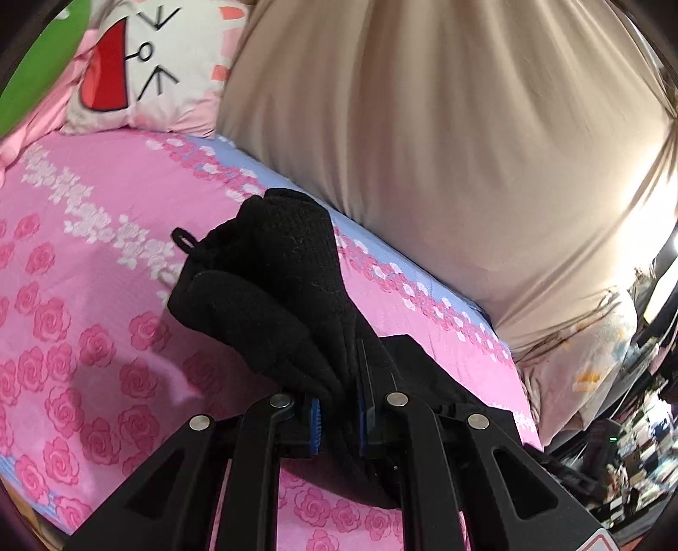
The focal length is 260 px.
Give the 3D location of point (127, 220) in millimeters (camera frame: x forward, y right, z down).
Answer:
(223, -245, -76)

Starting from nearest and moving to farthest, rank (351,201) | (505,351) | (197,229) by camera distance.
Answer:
(197,229) → (351,201) → (505,351)

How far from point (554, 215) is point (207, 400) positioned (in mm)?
775

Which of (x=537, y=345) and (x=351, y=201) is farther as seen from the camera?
(x=537, y=345)

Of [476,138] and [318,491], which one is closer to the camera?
[318,491]

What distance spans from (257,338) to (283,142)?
56.9 centimetres

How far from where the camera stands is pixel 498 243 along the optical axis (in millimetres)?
571

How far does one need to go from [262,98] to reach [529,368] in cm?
123.6

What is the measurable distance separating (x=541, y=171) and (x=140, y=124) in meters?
0.84

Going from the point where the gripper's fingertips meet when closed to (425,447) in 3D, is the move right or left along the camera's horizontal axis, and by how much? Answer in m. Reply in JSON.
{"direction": "right", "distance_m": 0.023}

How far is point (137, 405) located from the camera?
0.13 meters

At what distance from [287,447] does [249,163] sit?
0.60 m

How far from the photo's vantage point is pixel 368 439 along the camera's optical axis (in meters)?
0.06

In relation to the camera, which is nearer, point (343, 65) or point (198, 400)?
point (198, 400)

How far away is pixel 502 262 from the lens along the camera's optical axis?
0.61 meters

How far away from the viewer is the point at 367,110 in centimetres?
43.5

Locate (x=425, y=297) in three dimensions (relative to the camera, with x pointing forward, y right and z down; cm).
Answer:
(61.3, 21.5, 3.1)

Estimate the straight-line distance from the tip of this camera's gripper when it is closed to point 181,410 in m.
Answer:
0.13

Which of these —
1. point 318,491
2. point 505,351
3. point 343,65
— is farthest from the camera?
point 505,351

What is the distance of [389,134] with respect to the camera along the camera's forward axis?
0.46 m

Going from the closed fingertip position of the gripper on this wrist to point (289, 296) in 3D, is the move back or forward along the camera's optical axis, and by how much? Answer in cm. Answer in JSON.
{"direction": "back", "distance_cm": 4.2}

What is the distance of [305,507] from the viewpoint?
15.3 cm

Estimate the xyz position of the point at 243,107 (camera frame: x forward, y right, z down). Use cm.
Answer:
(47.7, -21.9, -41.5)

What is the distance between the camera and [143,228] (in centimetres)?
23.5

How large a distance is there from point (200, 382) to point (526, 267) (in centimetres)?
80.5

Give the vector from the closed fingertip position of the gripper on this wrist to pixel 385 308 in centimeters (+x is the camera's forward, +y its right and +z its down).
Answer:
(32.5, 8.5, 0.7)

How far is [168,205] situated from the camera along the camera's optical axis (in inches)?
11.16
